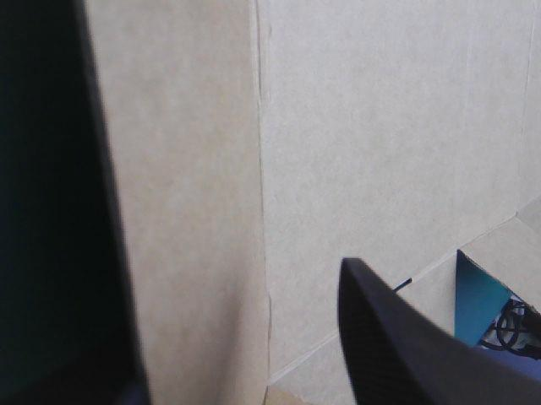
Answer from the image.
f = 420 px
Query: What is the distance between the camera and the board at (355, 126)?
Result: 20.5 cm.
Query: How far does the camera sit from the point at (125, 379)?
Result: 6.6 cm.
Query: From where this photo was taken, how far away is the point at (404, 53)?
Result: 22.3 cm.
